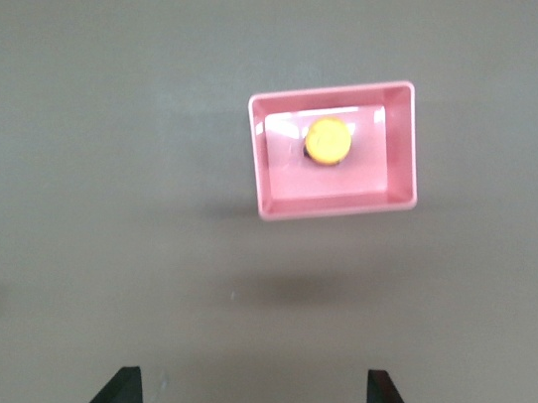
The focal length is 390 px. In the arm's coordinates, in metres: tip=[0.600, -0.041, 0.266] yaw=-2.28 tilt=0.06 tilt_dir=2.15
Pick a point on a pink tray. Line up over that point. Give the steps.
Pink tray: at (374, 181)
Spot straight below the gripper: (275, 251)
Error right in the image ~ 0.108 m
Error up in the image ~ 0.077 m
Image right, in the arm's axes = (cos(yaw), sin(yaw)) = (cos(-2.28), sin(-2.28)) = (-0.651, -0.759)
Image up, in the arm's axes = (-sin(yaw), cos(yaw)) = (0.759, -0.651)
Move = error right * image right + error up * image up = 0.108 * (-0.651, -0.759) + 0.077 * (0.759, -0.651) = (-0.012, -0.132) m
New position = tip + move = (0.600, -0.041) + (-0.012, -0.132) = (0.588, -0.173) m
Distance to move = sqrt((-0.012)**2 + (-0.132)**2) = 0.133 m
Lined up to begin with (within 0.02 m)? 0.133 >= 0.02, so no
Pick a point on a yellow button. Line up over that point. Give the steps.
Yellow button: at (328, 139)
Spot straight below the gripper: (275, 251)
Error right in the image ~ 0.048 m
Error up in the image ~ 0.114 m
Image right, in the arm's axes = (cos(yaw), sin(yaw)) = (cos(-2.28), sin(-2.28)) = (-0.651, -0.759)
Image up, in the arm's axes = (-sin(yaw), cos(yaw)) = (0.759, -0.651)
Move = error right * image right + error up * image up = 0.048 * (-0.651, -0.759) + 0.114 * (0.759, -0.651) = (0.055, -0.111) m
New position = tip + move = (0.600, -0.041) + (0.055, -0.111) = (0.655, -0.152) m
Distance to move = sqrt(0.055**2 + (-0.111)**2) = 0.124 m
Lined up to begin with (within 0.02 m)? 0.124 >= 0.02, so no
